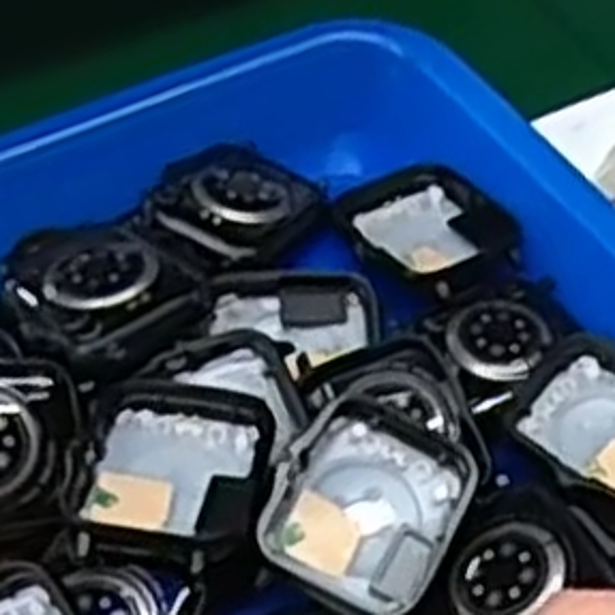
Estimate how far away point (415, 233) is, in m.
0.357
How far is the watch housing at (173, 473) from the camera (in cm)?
29.6
